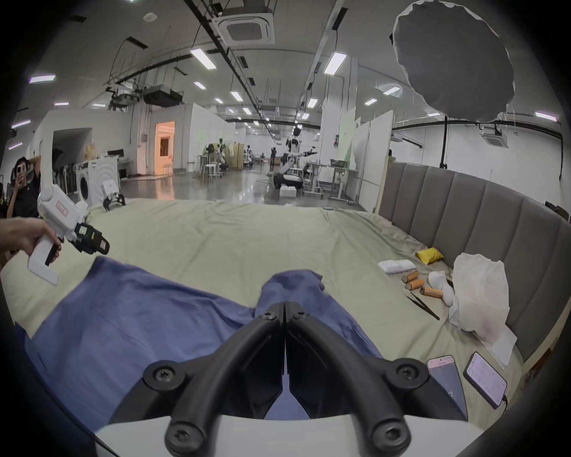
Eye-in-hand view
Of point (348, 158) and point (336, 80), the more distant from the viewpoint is point (336, 80).
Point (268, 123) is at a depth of 617 centimetres.
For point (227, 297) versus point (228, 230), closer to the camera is point (227, 297).
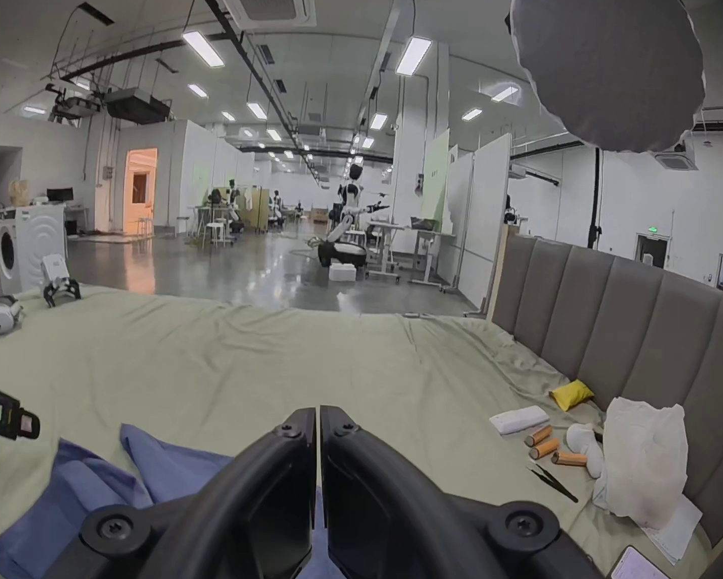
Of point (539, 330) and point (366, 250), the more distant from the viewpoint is point (366, 250).
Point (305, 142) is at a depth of 687 centimetres.
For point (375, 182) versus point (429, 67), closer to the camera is point (429, 67).
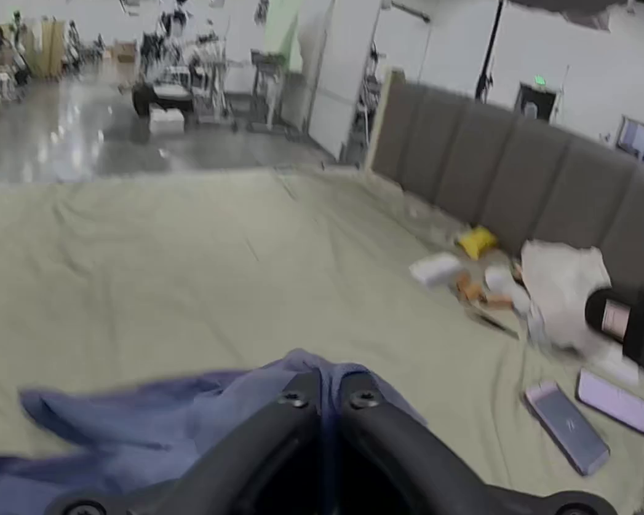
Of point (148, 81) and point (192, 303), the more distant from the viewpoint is point (148, 81).
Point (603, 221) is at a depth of 59 centimetres.
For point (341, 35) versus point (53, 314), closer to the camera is point (53, 314).
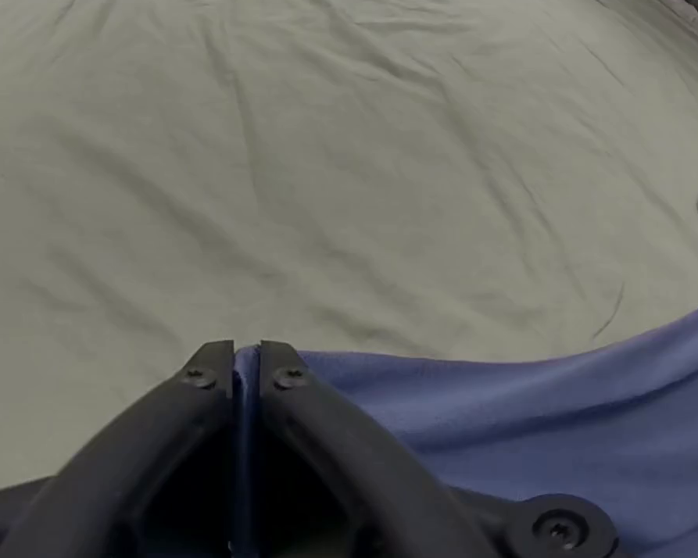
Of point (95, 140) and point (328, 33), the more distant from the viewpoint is point (328, 33).
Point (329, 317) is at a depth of 27 centimetres.
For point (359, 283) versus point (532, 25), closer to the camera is point (359, 283).
